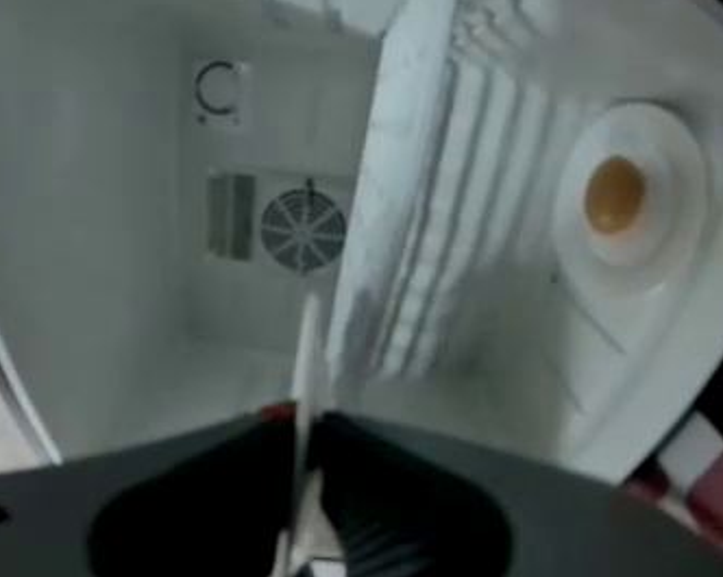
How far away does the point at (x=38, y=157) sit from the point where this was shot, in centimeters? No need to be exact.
11
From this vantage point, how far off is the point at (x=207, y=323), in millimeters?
356
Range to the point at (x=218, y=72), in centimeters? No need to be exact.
23
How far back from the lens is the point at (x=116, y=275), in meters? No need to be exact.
0.21
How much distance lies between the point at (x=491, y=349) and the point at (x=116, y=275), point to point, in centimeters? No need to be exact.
40
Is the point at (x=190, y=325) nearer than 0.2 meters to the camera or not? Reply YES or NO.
NO
